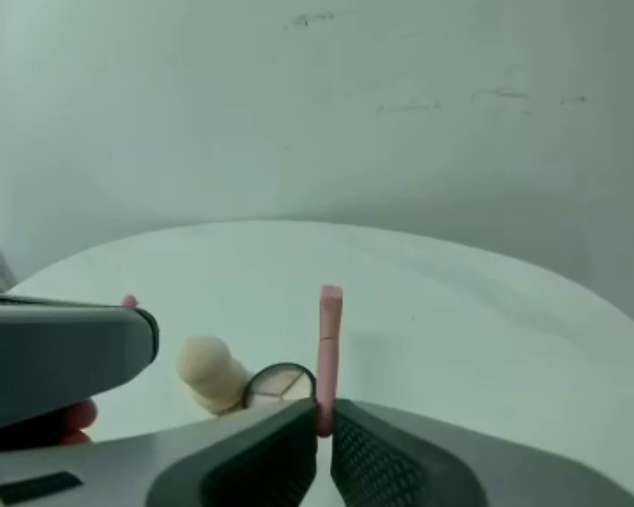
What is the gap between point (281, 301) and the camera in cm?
27.4

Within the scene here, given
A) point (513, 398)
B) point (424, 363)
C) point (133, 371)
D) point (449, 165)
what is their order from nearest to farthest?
point (133, 371) → point (513, 398) → point (424, 363) → point (449, 165)

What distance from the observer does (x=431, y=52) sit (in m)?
0.30

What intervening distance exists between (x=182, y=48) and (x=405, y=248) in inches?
20.67

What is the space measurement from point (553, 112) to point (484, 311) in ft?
1.05

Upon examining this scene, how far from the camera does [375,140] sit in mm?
388

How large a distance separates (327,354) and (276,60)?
1.443ft

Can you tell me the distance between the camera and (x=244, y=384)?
0.533ft

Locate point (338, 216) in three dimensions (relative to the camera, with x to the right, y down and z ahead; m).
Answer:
(0.037, -0.065, 0.464)

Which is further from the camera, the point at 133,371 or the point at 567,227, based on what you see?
the point at 567,227

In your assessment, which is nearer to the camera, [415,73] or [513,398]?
[513,398]

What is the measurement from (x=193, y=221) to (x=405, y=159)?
46.9 cm

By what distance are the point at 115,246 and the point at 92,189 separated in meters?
0.27

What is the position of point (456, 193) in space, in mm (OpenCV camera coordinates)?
(214, -95, 379)

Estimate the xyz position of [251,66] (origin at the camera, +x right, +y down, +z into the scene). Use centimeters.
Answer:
(-10.9, -30.8, 39.1)

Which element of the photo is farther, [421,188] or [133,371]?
[421,188]

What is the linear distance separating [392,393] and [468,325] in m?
0.09

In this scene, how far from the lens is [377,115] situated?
14.58 inches

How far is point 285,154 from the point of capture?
17.54 inches

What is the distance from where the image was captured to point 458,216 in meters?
0.39

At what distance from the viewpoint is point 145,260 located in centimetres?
44.8

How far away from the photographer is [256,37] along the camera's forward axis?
36.6cm

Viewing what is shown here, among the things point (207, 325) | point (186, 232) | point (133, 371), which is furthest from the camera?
point (186, 232)
